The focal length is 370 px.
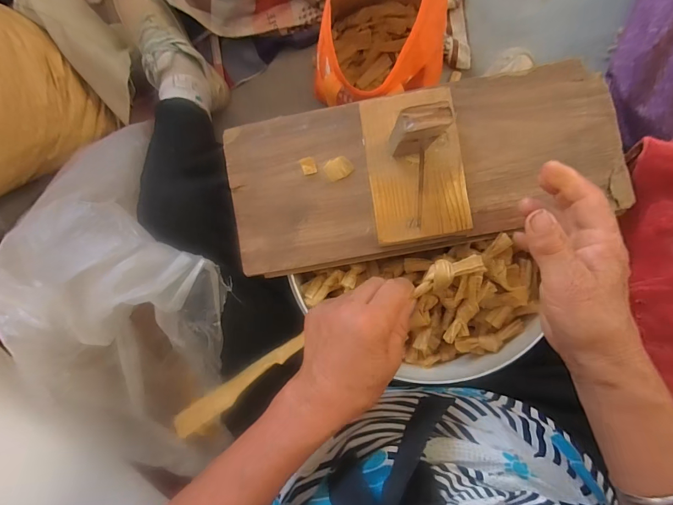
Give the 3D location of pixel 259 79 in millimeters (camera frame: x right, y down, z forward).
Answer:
(-151, -341, 722)

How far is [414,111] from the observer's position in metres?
0.249

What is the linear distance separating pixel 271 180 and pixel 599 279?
0.973ft

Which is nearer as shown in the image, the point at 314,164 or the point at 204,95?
the point at 314,164

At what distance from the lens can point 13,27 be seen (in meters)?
0.565

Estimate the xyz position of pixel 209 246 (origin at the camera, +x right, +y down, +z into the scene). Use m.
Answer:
(-0.138, -0.007, 0.399)

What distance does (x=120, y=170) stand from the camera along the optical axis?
0.457m

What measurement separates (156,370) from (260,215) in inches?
12.14

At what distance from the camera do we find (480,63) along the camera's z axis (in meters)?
0.668

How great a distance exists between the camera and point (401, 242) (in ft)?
1.163

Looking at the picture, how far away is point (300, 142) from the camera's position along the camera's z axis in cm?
38.1

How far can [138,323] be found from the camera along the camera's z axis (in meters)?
0.501

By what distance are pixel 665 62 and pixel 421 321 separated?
52.6cm

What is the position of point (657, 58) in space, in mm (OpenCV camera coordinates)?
(464, -281, 530)

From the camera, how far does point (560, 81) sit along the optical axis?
35.0 cm

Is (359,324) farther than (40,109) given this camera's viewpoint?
No

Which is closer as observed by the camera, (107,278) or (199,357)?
(107,278)

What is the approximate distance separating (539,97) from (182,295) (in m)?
0.392

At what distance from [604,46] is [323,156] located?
24.71 inches

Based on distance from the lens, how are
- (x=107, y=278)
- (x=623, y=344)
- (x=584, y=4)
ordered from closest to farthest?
(x=623, y=344) < (x=107, y=278) < (x=584, y=4)

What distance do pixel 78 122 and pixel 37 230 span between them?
415mm

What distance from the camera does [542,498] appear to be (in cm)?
25.6

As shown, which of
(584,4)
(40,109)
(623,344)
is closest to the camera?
(623,344)
